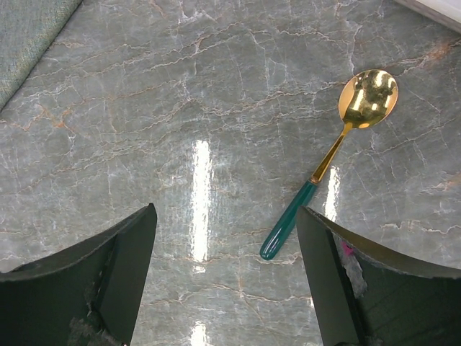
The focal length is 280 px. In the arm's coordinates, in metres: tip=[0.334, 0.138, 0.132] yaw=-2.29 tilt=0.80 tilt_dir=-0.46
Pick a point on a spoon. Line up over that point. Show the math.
Spoon: pixel (369, 95)
Spot straight below the gripper: (259, 183)
Offset right in the image: about 0.086 m
Offset up in the image: about 0.072 m
Image right, in the arm's axes = (cos(yaw), sin(yaw)) = (cos(-2.29), sin(-2.29)) = (-0.659, -0.752)
Image up, in the arm's axes = (-sin(yaw), cos(yaw)) = (0.752, -0.659)
Move = offset right * image right + offset up * image up = 0.086 * (-0.659, -0.752) + 0.072 * (0.752, -0.659) = (-0.003, -0.112) m
Goal = tip + move = (0.334, 0.138) + (-0.003, -0.112) = (0.331, 0.026) m
Length of the move = sqrt((-0.003)^2 + (-0.112)^2) = 0.112 m
Lined up before moving (within 0.02 m)? 0.112 >= 0.02, so no
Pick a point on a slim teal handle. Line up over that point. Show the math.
Slim teal handle: pixel (284, 227)
Spot straight below the gripper: (259, 183)
Offset right in the image: about 0.024 m
Offset up in the image: about -0.038 m
Image right, in the arm's axes = (cos(yaw), sin(yaw)) = (cos(-2.29), sin(-2.29)) = (-0.659, -0.752)
Image up, in the arm's axes = (-sin(yaw), cos(yaw)) = (0.752, -0.659)
Move = offset right * image right + offset up * image up = 0.024 * (-0.659, -0.752) + (-0.038) * (0.752, -0.659) = (-0.044, 0.007) m
Goal = tip + move = (0.334, 0.138) + (-0.044, 0.007) = (0.290, 0.145) m
Length of the move = sqrt((-0.044)^2 + 0.007^2) = 0.045 m
Lined up before moving (within 0.02 m)? 0.045 >= 0.02, so no
